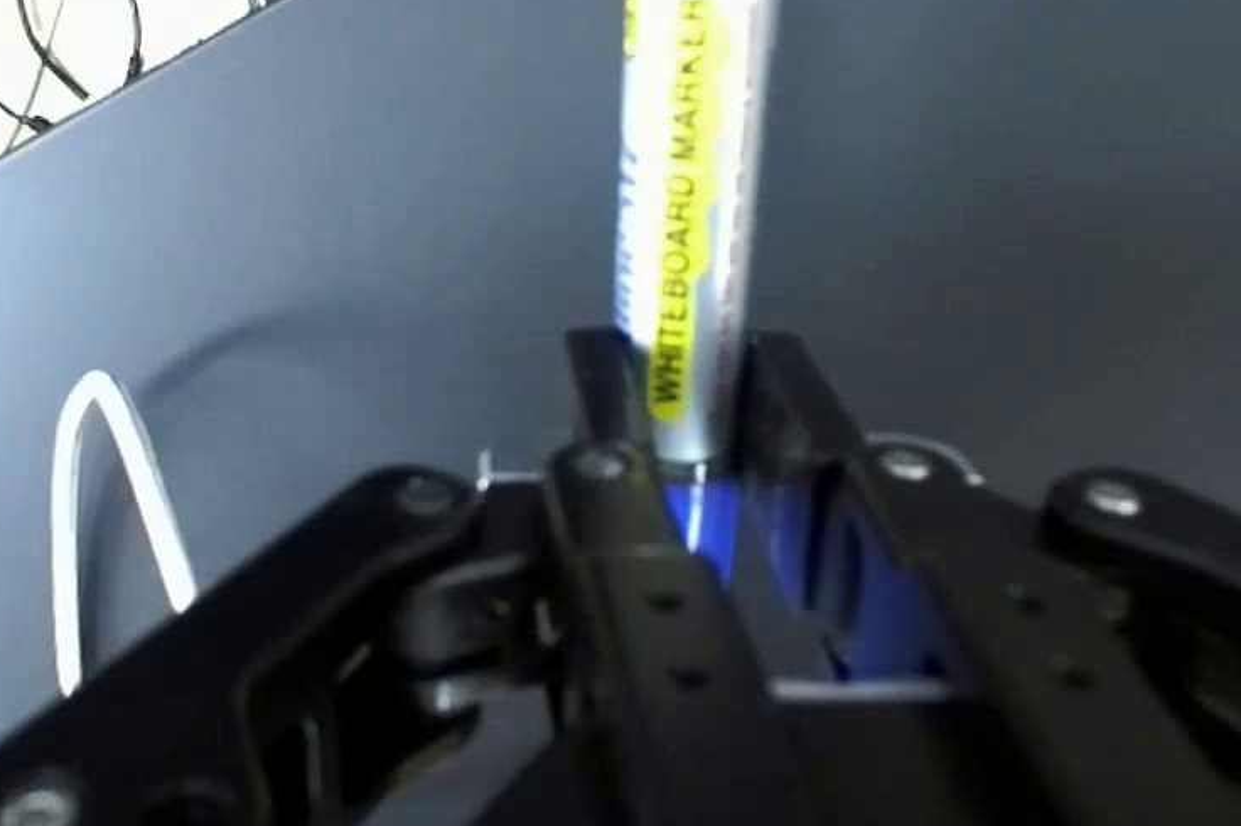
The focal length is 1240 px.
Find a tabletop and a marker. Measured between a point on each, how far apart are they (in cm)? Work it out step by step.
Tabletop: at (392, 154), depth ≈ 28.3 cm
Marker: at (707, 122), depth ≈ 14.8 cm
Difference in the image plane ≈ 4.7 cm
Depth difference = 28.3 − 14.8 = 13.5 cm
Straight-line distance = √(difference in the image plane² + depth difference²) = √(4.7² + 13.5²) = 14.3 cm
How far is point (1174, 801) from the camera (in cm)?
7.4
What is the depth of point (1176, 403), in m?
0.27
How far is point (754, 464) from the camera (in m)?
0.17
